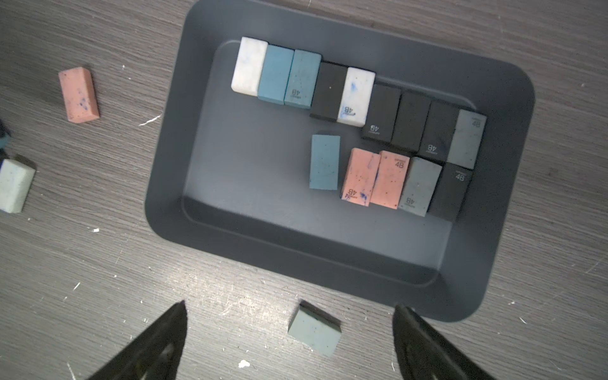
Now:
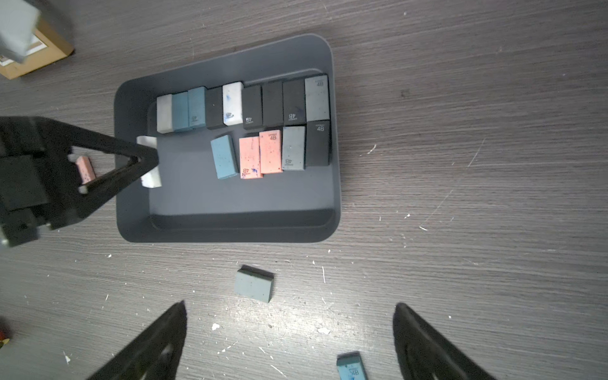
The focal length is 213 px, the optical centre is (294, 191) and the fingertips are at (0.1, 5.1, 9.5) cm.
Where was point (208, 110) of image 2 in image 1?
[320, 91]
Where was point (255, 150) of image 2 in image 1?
[371, 171]
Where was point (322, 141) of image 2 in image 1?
[457, 193]
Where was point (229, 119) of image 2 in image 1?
[347, 116]
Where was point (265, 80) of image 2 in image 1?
[403, 86]
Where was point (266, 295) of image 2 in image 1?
[331, 348]
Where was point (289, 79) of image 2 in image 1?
[437, 99]
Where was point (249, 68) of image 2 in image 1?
[392, 61]
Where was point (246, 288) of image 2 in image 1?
[308, 333]
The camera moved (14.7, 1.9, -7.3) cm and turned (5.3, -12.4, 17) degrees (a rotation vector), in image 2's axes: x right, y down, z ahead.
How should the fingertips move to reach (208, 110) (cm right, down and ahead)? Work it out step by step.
In image 1: (320, 91)
Lens distortion: small
Without the rotation = (320, 91) rotated by (-5.3, 12.4, -17) degrees = (338, 101)
Parallax in x = 338 − 208 = 130 px
Pixels from centre = 338 − 294 = 44 px
Depth = (focal length × move right − pixels from centre × move ahead) ÷ parallax = (213 × 14.7 − 44 × (-7.3)) ÷ 130 = (3131.1 − (-321.2)) ÷ 130 = 3452.3 ÷ 130 = 26.6 cm
Right of the camera ≈ -10.6 cm
Down from the camera ≈ -9.4 cm
Offset = (right, down, depth) − fingertips = (-10.6, -9.4, 26.6) − (0.1, 5.1, 9.5) = (-10.7, -14.5, 17.1) cm
Between the fingers? no
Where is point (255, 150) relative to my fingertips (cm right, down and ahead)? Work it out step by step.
In image 1: (371, 171)
Lens distortion: small
Without the rotation = (371, 171) rotated by (-5.3, 12.4, -17) degrees = (419, 159)
Parallax in x = 419 − 255 = 164 px
Pixels from centre = 419 − 294 = 125 px
Depth = (focal length × move right − pixels from centre × move ahead) ÷ parallax = (213 × 14.7 − 125 × (-7.3)) ÷ 164 = (3131.1 − (-912.5)) ÷ 164 = 4043.6 ÷ 164 = 24.7 cm
Right of the camera ≈ -4.5 cm
Down from the camera ≈ -4.4 cm
Offset = (right, down, depth) − fingertips = (-4.5, -4.4, 24.7) − (0.1, 5.1, 9.5) = (-4.6, -9.5, 15.2) cm
Between the fingers? no
